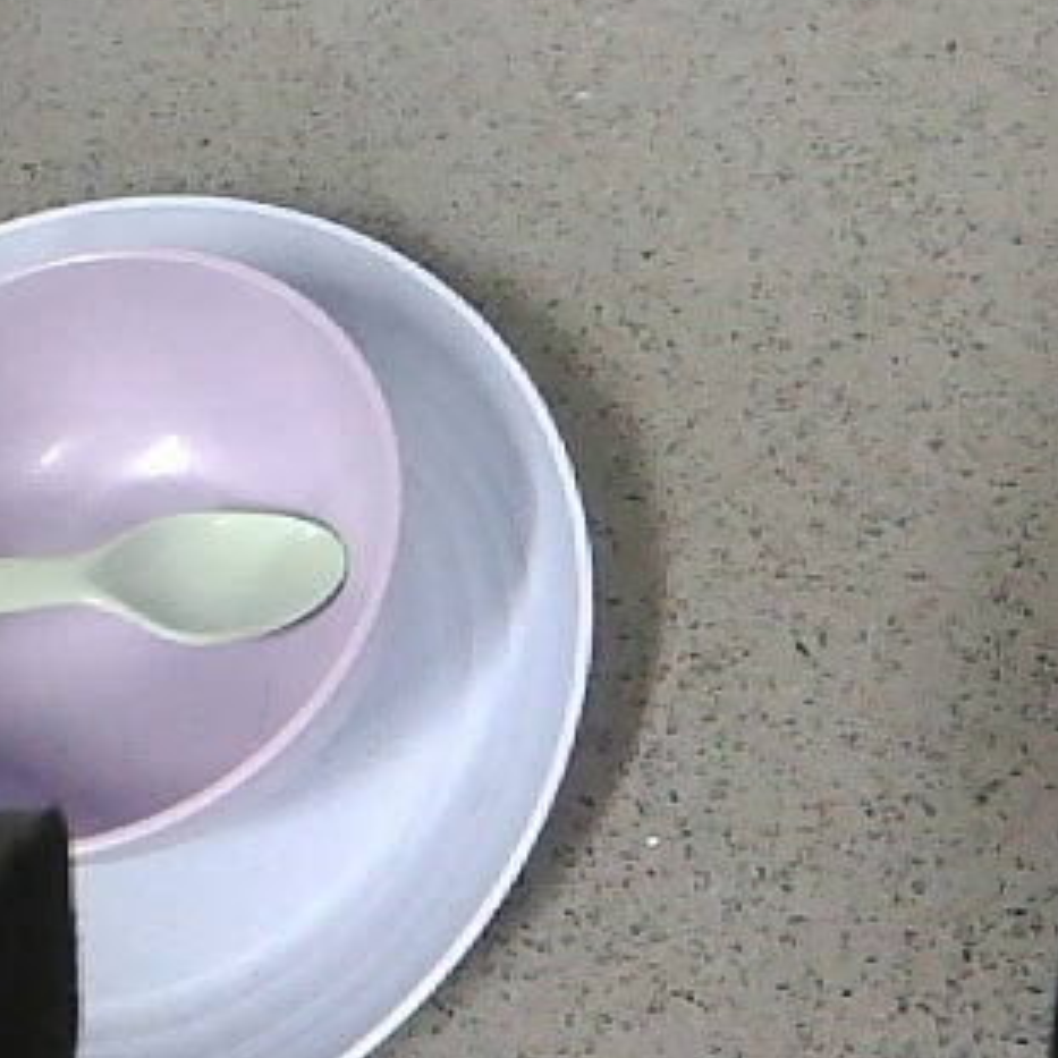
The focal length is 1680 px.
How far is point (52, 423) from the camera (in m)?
0.403
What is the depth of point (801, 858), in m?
0.348
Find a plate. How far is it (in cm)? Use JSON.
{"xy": [256, 947], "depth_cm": 34.6}
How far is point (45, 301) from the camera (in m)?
0.378
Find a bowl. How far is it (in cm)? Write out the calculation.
Position in the image: (103, 392)
Edge pixels: (79, 260), (79, 852)
Apparent size = 852 − 260 = 592 px
True size ≈ 12.9 cm
Depth = focal length × true size / apparent size = 1680 × 12.9 / 592 = 36.6 cm
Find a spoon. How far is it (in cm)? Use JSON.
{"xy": [233, 573], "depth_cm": 37.7}
